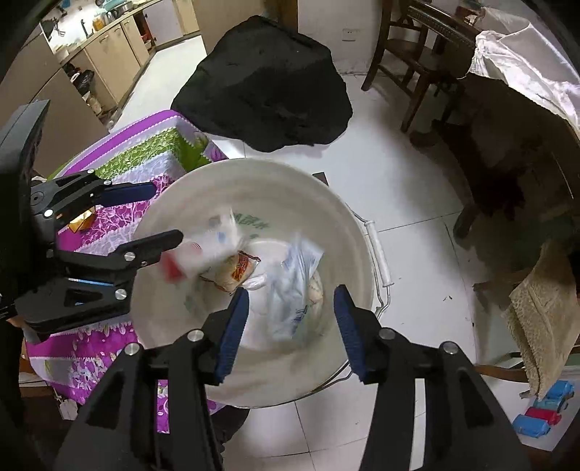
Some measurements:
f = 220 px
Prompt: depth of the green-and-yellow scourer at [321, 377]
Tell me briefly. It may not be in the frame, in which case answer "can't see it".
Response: can't see it

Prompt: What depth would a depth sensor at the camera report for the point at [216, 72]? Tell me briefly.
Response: The depth of the point at [216, 72] is 78.6 cm.

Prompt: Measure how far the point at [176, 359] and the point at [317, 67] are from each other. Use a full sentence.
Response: Measured point to point, the point at [176, 359] and the point at [317, 67] are 109.9 cm apart.

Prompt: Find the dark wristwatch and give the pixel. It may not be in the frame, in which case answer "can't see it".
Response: can't see it

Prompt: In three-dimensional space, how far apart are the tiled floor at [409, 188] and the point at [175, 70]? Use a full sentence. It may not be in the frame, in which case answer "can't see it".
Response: The vector from the tiled floor at [409, 188] to the point at [175, 70] has a length of 206.6 cm.

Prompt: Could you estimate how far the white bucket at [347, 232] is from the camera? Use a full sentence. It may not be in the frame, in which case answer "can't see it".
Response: From the lens, the white bucket at [347, 232] is about 20.8 cm away.

